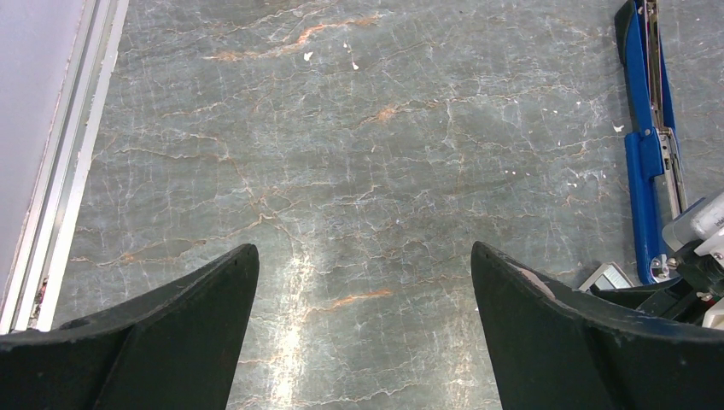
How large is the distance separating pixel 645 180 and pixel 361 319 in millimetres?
294

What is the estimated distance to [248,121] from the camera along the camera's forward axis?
13.73 inches

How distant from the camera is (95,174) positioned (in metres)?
0.336

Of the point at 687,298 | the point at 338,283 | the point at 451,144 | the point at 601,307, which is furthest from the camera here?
the point at 451,144

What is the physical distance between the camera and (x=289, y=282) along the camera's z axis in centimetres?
32.9

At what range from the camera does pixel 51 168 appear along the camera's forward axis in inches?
13.25

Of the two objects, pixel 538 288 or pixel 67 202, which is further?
pixel 67 202

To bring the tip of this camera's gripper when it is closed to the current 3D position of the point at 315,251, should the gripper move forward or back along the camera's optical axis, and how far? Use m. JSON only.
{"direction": "forward", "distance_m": 0.184}

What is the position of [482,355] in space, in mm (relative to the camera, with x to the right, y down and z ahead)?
(102, 133, 326)

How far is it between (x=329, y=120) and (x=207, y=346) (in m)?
0.278

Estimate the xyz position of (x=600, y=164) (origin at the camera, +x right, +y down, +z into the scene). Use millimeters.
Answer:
(226, -40, 356)

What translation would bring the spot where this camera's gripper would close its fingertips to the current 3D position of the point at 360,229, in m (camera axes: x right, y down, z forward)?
(-0.005, 0.003, 0.189)

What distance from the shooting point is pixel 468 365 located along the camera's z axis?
1.065ft

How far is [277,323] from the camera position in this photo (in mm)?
324

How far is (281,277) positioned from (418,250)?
0.413ft

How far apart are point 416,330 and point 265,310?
5.31 inches

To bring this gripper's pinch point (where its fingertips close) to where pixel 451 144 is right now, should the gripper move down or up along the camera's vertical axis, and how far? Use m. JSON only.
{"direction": "up", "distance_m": 0.077}

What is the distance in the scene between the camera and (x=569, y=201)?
0.349m

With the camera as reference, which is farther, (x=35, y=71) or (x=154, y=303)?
(x=35, y=71)

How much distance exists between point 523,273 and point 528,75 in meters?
0.321

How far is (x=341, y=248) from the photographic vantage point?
335 mm

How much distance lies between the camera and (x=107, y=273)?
1.062 ft

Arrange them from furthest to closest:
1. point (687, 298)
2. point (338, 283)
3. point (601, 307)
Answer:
point (338, 283)
point (687, 298)
point (601, 307)

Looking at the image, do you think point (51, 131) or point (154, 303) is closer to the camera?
point (154, 303)

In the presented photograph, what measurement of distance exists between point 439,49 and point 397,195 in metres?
0.154

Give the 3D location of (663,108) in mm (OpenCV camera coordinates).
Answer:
(277, -92, 342)

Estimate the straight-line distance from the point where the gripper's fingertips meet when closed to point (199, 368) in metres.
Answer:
0.072
